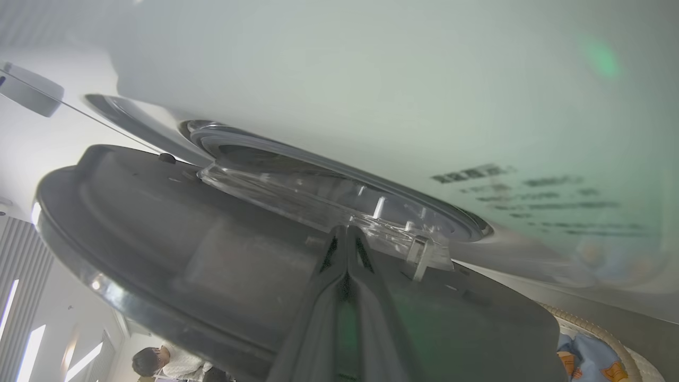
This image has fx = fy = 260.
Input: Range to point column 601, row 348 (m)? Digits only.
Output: 0.342
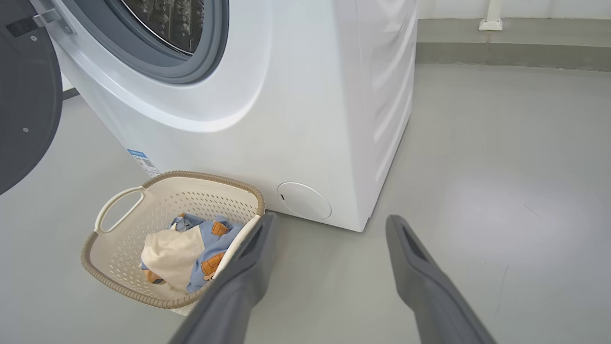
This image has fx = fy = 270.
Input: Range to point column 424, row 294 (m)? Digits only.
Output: 0.070
